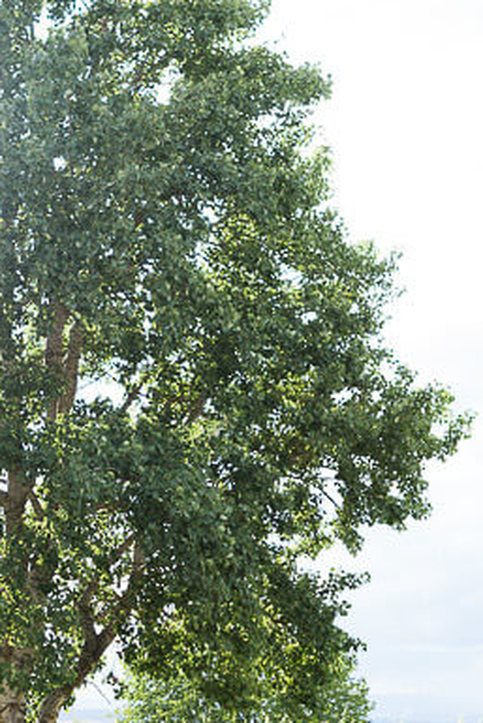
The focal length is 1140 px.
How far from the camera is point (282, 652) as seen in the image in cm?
1420

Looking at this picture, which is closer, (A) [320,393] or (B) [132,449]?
(B) [132,449]

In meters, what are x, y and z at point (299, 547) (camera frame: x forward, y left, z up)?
(14.89, -0.76, -2.44)

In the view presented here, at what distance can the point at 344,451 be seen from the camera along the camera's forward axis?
13909 mm

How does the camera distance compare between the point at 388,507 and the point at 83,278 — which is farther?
the point at 388,507

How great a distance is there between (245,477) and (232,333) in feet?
5.57

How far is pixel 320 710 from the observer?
14949 mm

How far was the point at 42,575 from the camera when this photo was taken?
12.7 metres

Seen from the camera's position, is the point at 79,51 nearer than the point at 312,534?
Yes

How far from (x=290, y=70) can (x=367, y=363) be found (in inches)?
153

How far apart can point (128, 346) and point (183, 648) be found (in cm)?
397

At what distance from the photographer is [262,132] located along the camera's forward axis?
1487 cm

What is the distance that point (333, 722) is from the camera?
1080 inches

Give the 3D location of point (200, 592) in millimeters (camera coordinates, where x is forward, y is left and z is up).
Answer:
(12199, 447, -2498)

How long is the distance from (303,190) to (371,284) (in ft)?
5.10

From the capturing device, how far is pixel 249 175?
534 inches

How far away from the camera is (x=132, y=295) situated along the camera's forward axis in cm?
1279

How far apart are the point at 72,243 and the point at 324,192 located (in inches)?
169

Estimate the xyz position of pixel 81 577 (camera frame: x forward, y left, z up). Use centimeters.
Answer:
(1274, 181, -245)

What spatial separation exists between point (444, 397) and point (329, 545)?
243cm

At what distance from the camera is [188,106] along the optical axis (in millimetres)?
13232
